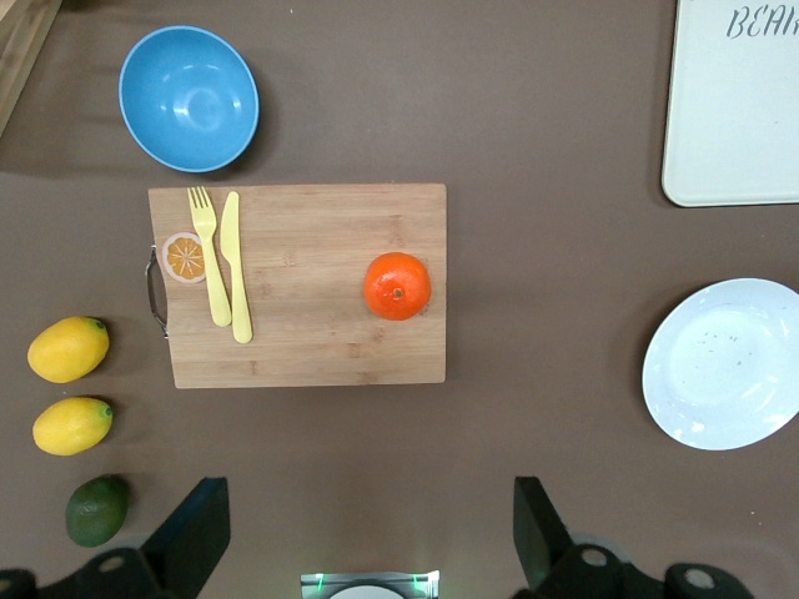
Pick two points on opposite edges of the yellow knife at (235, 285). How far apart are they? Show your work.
Physical size ≈ 16.7 cm
Edge pixels: (227, 197), (241, 342)
Size in the image = √((241 − 227)² + (342 − 197)²) = 146 px
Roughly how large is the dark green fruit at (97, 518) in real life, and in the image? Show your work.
Physical size ≈ 8.0 cm
Edge pixels: (97, 477), (97, 544)
Size in the image = 544 − 477 = 67 px
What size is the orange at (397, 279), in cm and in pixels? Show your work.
Physical size ≈ 7.2 cm
Edge pixels: (397, 252), (397, 320)
Size in the image = 320 − 252 = 68 px
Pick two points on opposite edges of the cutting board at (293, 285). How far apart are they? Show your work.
Physical size ≈ 32.3 cm
Edge pixels: (165, 287), (446, 283)
Size in the image = √((446 − 165)² + (287 − 283)²) = 281 px
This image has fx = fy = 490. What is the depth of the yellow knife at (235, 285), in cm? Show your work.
Depth = focal length × physical size ÷ size in the image = 490 × 16.7 ÷ 146 = 56.0 cm
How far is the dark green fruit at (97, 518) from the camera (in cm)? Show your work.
Depth = focal length × physical size ÷ size in the image = 490 × 8.0 ÷ 67 = 58.5 cm
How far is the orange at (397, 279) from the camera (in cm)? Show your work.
Depth = focal length × physical size ÷ size in the image = 490 × 7.2 ÷ 68 = 51.9 cm
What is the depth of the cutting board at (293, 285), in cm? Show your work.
Depth = focal length × physical size ÷ size in the image = 490 × 32.3 ÷ 281 = 56.3 cm
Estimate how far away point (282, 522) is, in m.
0.645
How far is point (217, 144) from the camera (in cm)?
51.0
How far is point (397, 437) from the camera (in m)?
0.621
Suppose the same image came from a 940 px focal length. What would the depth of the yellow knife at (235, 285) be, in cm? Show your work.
Depth = focal length × physical size ÷ size in the image = 940 × 16.7 ÷ 146 = 107.5 cm
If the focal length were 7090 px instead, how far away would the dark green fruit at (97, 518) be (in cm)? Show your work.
Depth = focal length × physical size ÷ size in the image = 7090 × 8.0 ÷ 67 = 846.6 cm
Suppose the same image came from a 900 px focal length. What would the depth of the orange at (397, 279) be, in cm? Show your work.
Depth = focal length × physical size ÷ size in the image = 900 × 7.2 ÷ 68 = 95.3 cm
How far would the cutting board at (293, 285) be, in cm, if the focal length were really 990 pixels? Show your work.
Depth = focal length × physical size ÷ size in the image = 990 × 32.3 ÷ 281 = 113.8 cm
